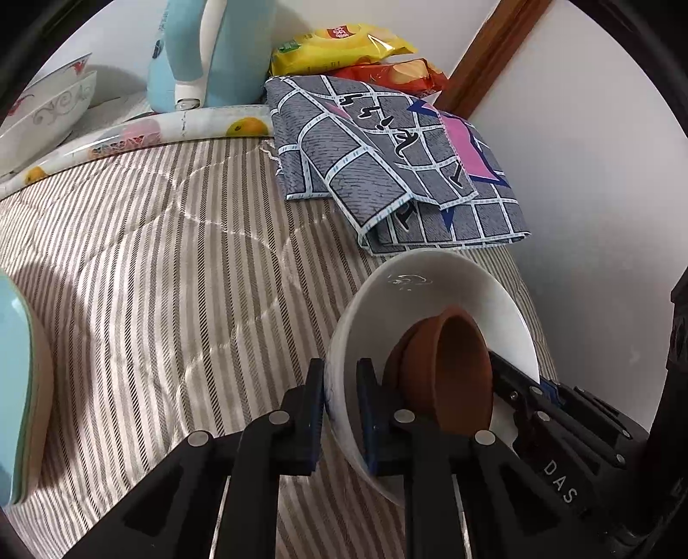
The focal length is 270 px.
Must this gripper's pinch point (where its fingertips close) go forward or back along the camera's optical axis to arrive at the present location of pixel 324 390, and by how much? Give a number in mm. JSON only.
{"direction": "back", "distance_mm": 38}

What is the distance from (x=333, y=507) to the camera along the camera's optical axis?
111 mm

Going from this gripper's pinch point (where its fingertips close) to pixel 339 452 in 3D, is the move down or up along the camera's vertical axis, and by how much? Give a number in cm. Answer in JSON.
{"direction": "down", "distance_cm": 4.9}

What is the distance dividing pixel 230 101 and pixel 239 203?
5.42 inches

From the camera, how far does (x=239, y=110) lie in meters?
0.18

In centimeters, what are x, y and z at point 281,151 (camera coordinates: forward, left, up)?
(17.7, 4.5, 11.3)

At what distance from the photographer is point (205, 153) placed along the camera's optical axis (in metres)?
0.18

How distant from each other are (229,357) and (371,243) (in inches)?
4.77

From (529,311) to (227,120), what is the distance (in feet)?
1.19

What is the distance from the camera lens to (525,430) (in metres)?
0.08

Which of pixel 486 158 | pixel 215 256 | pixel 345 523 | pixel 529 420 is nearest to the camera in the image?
pixel 529 420

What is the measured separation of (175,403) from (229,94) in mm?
272

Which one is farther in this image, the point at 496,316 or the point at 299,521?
the point at 496,316

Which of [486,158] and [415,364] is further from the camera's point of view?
[486,158]

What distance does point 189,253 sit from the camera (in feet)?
0.48

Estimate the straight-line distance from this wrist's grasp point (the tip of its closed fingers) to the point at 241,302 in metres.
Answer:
0.07

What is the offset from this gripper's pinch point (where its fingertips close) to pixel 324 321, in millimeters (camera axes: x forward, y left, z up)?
(27, 9, 21)

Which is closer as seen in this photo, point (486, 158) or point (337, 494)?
point (337, 494)

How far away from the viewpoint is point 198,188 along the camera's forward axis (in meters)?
0.17

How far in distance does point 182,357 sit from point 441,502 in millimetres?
133

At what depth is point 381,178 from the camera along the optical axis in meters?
0.14

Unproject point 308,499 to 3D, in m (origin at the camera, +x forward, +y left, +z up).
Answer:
(0.110, 0.016, -0.106)

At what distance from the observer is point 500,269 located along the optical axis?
24.9cm

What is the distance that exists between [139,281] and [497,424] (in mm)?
229

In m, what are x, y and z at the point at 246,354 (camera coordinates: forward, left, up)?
(0.135, 0.050, -0.030)

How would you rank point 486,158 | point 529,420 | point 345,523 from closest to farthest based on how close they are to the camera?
point 529,420, point 345,523, point 486,158

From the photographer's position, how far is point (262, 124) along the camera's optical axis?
7.62 inches
